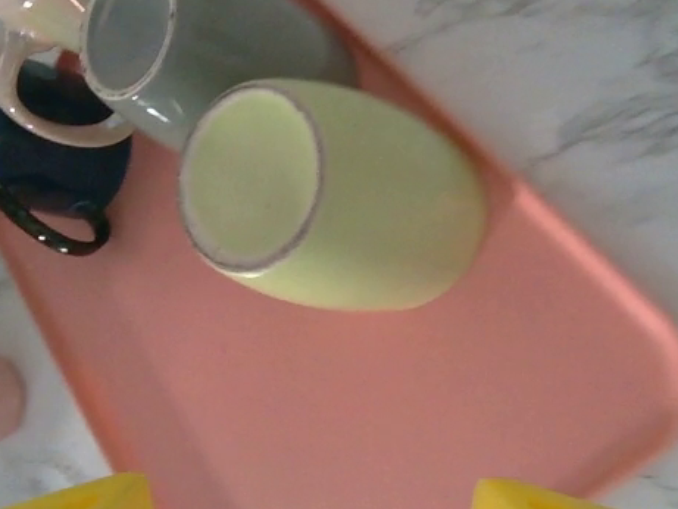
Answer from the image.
Pretend the robot grabs the yellow-green mug and brings it to the handle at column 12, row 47. Does the gripper carry it left or right in the frame?
A: left
B: right
A: left
Is the yellow-green mug skinnier than 10 cm?
A: No
B: Yes
B: Yes
Destination is the handle. Moving the yellow-green mug there: closer to the camera or farther from the camera?
A: closer
B: farther
B: farther
Looking at the frame, which way is the yellow-green mug from the handle, up or down?
A: down
B: up
A: down
